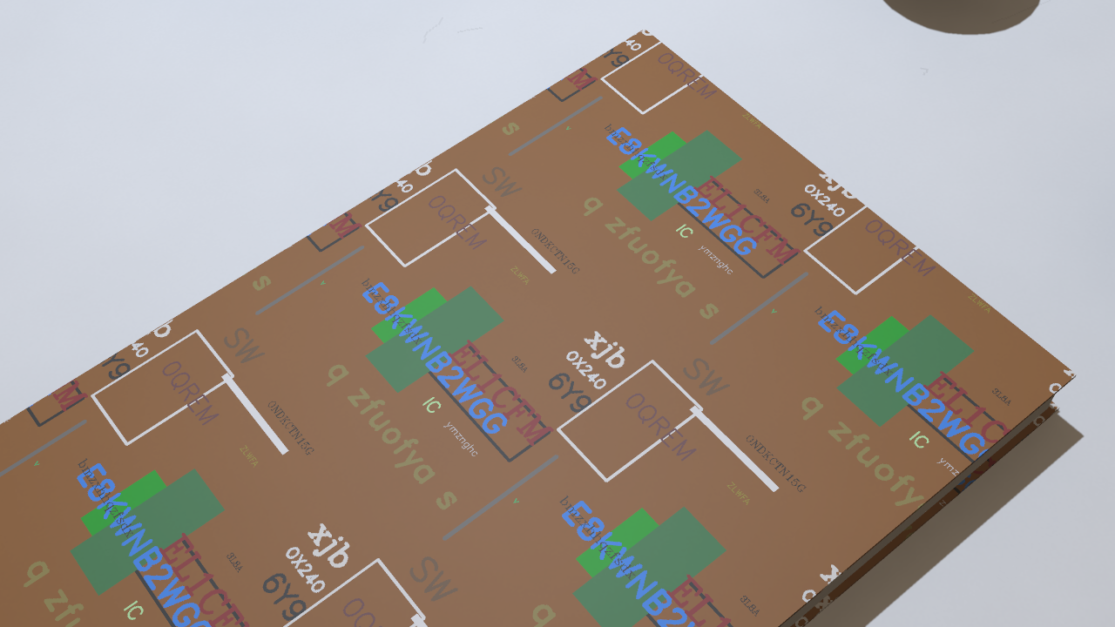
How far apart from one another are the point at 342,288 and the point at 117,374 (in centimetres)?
5.2

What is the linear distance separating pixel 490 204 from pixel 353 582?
3.83 inches

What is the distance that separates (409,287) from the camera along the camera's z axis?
11.79 inches

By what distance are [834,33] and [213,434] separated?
7.69 inches

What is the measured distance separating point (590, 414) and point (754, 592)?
0.051 m

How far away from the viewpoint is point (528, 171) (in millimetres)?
318

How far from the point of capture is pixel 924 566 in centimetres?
27.2

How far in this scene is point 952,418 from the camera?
0.274 m

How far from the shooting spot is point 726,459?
0.271 m

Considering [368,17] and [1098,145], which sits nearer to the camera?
[1098,145]

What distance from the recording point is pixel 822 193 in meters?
0.310

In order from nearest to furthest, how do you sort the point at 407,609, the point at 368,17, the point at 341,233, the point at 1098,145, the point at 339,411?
the point at 407,609, the point at 339,411, the point at 341,233, the point at 1098,145, the point at 368,17

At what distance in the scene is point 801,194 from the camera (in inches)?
12.19

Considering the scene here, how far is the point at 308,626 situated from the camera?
0.836ft

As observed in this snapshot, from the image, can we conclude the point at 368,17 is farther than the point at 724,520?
Yes

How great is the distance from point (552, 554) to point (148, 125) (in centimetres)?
17.1

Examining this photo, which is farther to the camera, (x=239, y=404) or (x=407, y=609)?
(x=239, y=404)

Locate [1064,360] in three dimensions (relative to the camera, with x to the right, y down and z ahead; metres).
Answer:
(0.113, 0.011, 0.298)

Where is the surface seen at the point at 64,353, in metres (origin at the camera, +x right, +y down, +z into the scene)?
(-0.115, 0.009, 0.312)

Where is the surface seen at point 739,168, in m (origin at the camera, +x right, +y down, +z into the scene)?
(0.043, -0.034, 0.315)

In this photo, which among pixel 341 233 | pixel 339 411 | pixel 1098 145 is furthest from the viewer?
pixel 1098 145

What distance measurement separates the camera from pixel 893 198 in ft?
1.070

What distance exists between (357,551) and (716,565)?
7.1 cm
